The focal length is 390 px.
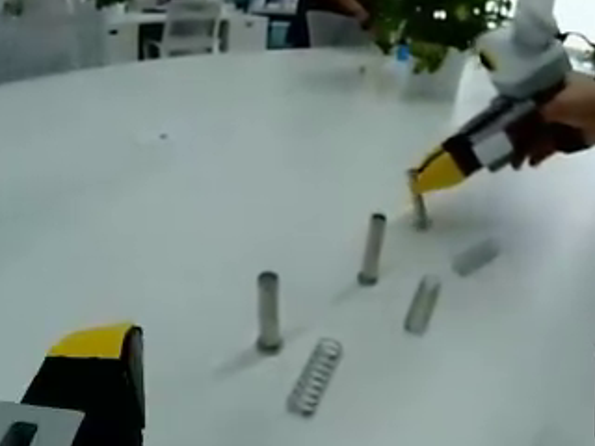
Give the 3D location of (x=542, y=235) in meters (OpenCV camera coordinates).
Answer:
(0.253, 0.022, 0.357)

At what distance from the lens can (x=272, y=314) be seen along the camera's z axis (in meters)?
0.225

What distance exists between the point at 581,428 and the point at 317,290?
0.684ft

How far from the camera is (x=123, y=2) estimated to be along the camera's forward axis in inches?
106.45

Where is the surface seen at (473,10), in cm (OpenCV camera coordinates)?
(37.9, -46.8, 71.4)

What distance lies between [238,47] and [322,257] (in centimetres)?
302.9

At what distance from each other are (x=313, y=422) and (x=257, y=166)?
1.071ft

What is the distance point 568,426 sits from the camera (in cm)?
17.5

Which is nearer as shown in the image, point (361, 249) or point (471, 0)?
point (361, 249)

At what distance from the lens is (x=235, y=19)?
2.827 meters

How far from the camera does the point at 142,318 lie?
254 mm

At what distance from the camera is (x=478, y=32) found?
74.5cm

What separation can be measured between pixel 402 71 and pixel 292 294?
99.5 cm

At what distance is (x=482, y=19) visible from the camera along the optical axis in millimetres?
723

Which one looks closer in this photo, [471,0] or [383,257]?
[383,257]

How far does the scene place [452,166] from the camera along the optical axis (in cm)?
31.4

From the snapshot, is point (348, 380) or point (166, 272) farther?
point (166, 272)

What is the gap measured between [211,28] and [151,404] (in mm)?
2972

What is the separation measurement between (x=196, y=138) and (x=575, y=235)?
0.499 metres

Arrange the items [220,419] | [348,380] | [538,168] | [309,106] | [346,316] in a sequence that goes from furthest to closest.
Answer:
[309,106] > [538,168] > [346,316] > [348,380] > [220,419]

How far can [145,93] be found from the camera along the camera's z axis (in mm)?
719

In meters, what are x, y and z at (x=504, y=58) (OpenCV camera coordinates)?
(0.166, -0.131, 0.266)

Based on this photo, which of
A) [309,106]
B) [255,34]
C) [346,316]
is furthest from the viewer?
[255,34]
